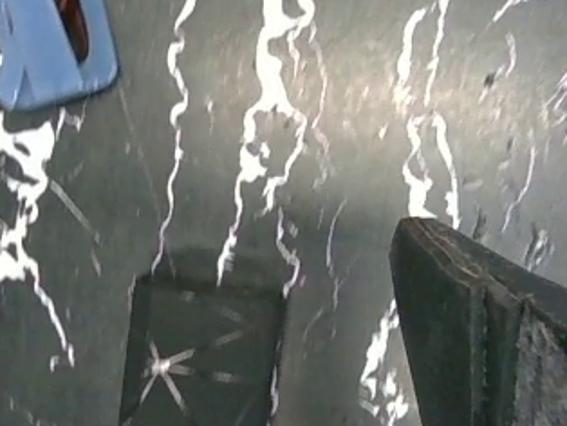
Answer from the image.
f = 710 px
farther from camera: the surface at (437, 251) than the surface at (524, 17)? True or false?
False.
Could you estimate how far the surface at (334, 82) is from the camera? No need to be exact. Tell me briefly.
Approximately 27 centimeters.
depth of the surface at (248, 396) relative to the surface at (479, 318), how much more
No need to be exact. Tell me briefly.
14 centimeters more distance.
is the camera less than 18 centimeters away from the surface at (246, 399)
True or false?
False.
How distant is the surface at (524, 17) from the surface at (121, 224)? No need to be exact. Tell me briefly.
~17 centimeters
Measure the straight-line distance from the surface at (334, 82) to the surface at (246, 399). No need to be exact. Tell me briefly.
Close to 12 centimeters.
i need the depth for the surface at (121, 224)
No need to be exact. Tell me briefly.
Roughly 28 centimeters.
